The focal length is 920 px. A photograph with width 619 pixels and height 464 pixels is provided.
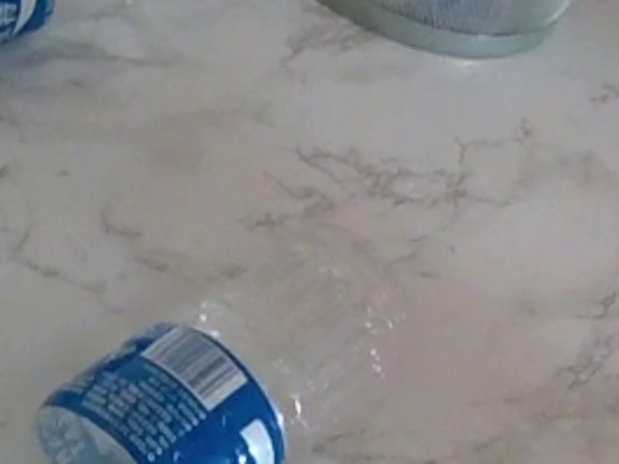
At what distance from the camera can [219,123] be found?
44.8 cm

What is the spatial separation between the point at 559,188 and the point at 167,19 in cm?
22.0

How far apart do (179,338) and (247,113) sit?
0.185 metres

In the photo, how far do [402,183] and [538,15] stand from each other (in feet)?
0.535

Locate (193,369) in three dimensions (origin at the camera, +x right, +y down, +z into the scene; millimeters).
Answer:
(-34, 41, 287)

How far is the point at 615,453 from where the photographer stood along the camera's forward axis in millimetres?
382

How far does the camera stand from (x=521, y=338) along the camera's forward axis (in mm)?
410

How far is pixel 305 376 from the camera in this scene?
369 mm

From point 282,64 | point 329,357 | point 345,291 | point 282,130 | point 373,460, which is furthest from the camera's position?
point 282,64

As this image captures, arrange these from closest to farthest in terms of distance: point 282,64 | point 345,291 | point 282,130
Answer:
1. point 345,291
2. point 282,130
3. point 282,64

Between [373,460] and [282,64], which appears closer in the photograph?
[373,460]

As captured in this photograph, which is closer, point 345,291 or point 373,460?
point 373,460

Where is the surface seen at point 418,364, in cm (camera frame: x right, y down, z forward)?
(4.6, 5.6, 38.7)

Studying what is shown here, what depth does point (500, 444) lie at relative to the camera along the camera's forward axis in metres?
0.371

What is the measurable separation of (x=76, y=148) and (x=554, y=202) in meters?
0.237

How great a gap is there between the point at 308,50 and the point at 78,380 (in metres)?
0.263

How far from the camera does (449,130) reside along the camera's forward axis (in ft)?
1.613

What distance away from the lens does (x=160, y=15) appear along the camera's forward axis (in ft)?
1.591

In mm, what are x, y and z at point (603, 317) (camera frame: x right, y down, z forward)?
(144, 42, 433)

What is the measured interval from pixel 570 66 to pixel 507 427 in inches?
10.98

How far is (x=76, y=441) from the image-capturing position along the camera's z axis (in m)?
0.285

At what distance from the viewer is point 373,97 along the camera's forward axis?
492 millimetres

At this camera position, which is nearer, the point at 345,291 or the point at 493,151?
the point at 345,291
